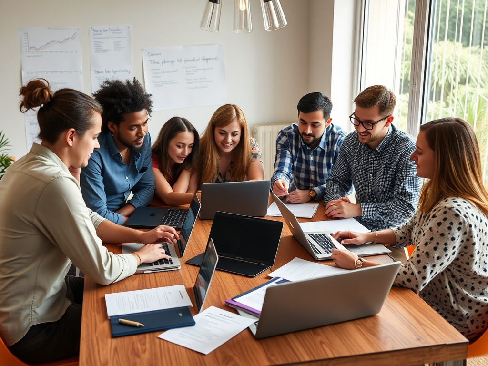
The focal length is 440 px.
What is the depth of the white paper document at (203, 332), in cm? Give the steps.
Opposite edges: (157, 336), (255, 320)
Actual size ≈ 27.2 cm
Size in the image = √((255 - 157)² + (336 - 320)²) = 99 px
Distance = focal length × actual size / size in the image = 440 × 27.2 / 99 = 120.9 cm
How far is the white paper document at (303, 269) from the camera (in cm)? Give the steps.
Opposite edges: (267, 275), (349, 270)
Actual size ≈ 29.0 cm
Size in the image = √((349 - 267)² + (275 - 270)²) = 82 px
Distance = focal length × actual size / size in the image = 440 × 29.0 / 82 = 155.6 cm
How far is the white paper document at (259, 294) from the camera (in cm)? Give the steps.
Opposite edges: (239, 303), (285, 280)
Actual size ≈ 15.9 cm
Size in the image = √((285 - 239)² + (303 - 280)²) = 51 px
Distance = focal length × actual size / size in the image = 440 × 15.9 / 51 = 137.2 cm
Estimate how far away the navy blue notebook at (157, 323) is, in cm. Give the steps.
Opposite edges: (111, 327), (192, 316)
Actual size ≈ 23.5 cm
Size in the image = √((192 - 111)² + (327 - 316)²) = 82 px
Distance = focal length × actual size / size in the image = 440 × 23.5 / 82 = 126.1 cm
